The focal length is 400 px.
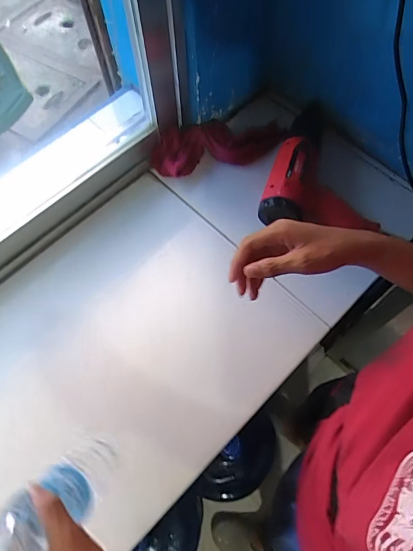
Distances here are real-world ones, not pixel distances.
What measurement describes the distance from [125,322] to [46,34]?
7.988ft

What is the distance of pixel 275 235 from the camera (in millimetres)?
419

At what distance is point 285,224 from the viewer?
41.7cm

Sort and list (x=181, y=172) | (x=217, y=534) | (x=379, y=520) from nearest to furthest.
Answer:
(x=379, y=520) → (x=181, y=172) → (x=217, y=534)

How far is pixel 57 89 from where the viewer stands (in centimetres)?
209.7

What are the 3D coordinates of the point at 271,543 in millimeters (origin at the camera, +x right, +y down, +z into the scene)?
(107, 440, 674)

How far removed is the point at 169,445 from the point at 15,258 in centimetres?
36.0

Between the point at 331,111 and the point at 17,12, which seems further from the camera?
the point at 17,12

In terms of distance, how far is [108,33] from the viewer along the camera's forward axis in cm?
70.5

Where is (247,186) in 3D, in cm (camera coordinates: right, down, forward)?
(7.2, -15.6, 70.1)

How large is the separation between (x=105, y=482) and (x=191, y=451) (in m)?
0.113

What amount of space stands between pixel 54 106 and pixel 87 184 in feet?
5.449

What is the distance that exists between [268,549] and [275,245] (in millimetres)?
576

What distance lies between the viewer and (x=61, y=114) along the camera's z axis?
2.014 meters

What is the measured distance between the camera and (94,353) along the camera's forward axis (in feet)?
1.971

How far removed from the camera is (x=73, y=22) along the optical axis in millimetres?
2352

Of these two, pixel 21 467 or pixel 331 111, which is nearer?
pixel 21 467

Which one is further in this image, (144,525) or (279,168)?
(279,168)

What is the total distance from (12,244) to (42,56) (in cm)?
208.2

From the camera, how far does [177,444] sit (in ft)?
1.771

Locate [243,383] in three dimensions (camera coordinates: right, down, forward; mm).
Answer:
(53, 156, 587)

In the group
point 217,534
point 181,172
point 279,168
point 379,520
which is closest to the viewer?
point 379,520

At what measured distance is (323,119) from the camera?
2.267 feet
